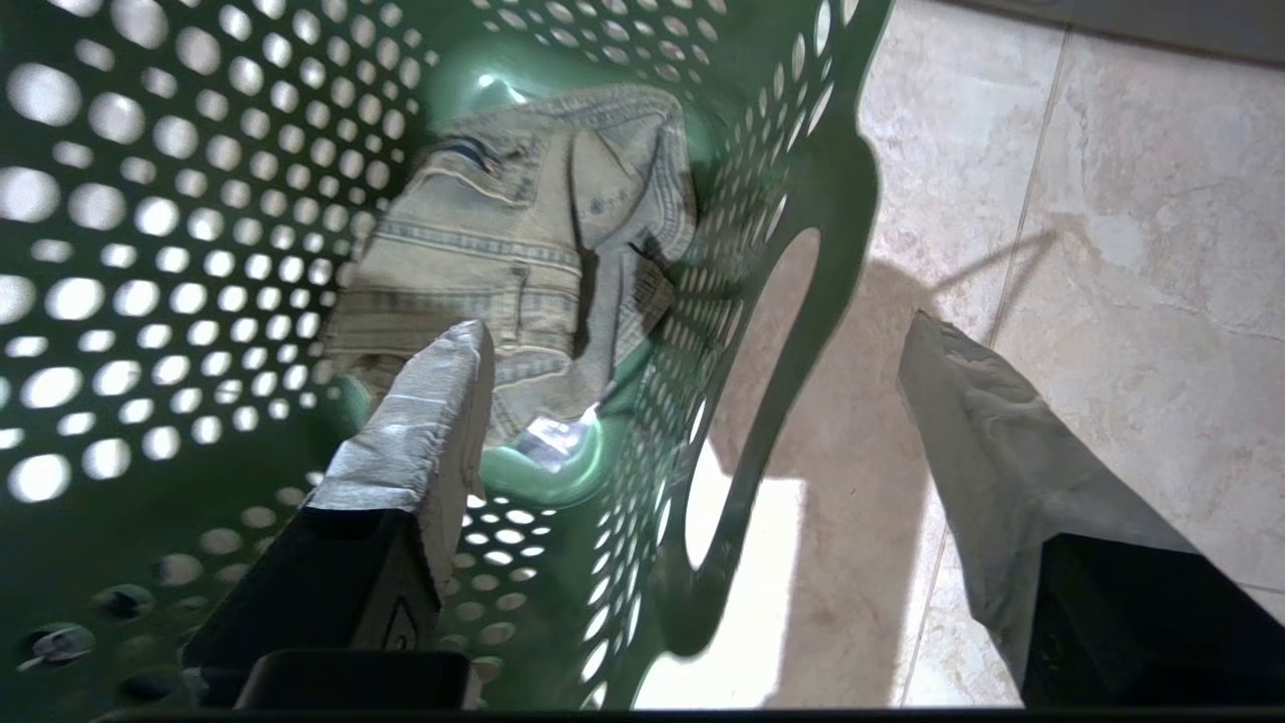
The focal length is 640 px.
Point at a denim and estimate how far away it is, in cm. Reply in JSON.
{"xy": [537, 224], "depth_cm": 39.9}
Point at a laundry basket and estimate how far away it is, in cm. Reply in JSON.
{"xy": [221, 122], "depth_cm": 30.7}
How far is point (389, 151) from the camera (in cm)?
44.9
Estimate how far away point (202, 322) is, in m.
0.336
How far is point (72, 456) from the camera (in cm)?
28.5
